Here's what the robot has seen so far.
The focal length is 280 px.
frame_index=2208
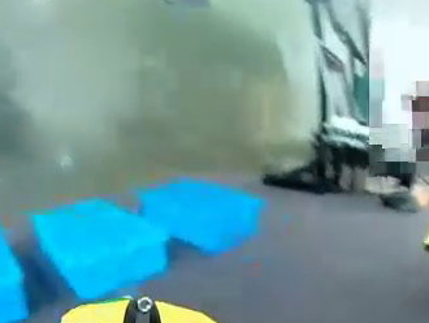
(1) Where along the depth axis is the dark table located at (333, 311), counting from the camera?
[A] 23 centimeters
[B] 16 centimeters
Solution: A
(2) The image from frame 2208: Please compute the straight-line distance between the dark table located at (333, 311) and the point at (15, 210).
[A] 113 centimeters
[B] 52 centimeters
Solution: B
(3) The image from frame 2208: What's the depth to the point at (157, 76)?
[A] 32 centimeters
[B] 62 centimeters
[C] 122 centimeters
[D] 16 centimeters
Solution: B
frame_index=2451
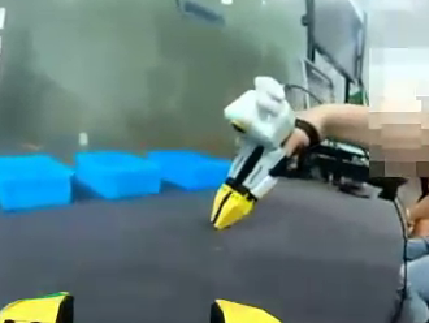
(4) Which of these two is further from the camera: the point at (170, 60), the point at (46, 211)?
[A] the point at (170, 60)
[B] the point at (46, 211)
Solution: A
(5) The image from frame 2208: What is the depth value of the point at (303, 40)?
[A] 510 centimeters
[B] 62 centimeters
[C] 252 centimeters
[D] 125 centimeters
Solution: D
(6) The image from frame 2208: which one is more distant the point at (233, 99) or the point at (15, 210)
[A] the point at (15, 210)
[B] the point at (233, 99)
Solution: B
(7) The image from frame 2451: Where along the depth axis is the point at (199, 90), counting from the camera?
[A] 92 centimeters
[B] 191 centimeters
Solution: A
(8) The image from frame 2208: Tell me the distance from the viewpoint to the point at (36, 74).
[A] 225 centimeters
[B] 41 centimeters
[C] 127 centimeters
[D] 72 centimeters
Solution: B
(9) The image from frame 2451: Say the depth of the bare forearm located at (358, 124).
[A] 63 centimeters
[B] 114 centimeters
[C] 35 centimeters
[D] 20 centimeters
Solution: C
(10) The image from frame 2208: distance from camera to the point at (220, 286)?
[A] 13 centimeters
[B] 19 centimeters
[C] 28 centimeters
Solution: C
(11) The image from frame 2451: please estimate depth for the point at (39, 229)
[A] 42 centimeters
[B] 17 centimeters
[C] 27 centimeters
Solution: C
